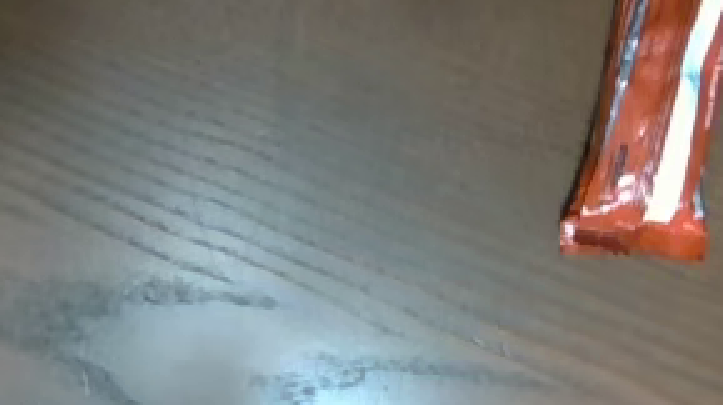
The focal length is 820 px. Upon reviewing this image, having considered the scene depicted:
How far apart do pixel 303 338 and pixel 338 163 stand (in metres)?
0.07

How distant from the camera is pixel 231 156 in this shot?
28.6 centimetres

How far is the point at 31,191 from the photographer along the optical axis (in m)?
0.29

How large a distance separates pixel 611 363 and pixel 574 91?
0.342ft

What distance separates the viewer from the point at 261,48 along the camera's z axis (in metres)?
0.28

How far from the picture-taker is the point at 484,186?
28.6 centimetres

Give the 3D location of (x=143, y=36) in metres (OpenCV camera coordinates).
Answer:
(-0.072, -0.056, 0.278)

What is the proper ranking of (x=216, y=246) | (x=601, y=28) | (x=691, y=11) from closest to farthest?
1. (x=691, y=11)
2. (x=601, y=28)
3. (x=216, y=246)

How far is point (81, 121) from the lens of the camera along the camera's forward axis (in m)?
0.28

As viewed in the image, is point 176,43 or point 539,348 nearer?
point 176,43

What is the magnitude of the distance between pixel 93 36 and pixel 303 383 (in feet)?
0.47

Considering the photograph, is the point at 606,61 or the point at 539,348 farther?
the point at 539,348

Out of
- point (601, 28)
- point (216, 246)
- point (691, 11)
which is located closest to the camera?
point (691, 11)

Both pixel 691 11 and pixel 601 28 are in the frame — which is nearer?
pixel 691 11

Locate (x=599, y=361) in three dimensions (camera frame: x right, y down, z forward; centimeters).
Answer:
(9.0, 6.0, 30.0)

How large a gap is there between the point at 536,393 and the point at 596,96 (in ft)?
0.37

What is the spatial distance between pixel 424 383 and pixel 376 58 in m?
0.12

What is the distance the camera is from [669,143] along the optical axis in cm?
25.7

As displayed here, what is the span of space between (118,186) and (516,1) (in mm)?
151

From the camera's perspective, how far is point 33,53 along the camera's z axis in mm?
280

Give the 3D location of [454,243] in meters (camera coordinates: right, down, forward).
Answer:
(0.034, 0.015, 0.291)

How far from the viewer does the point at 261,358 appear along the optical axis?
0.993ft

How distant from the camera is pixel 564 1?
10.67 inches
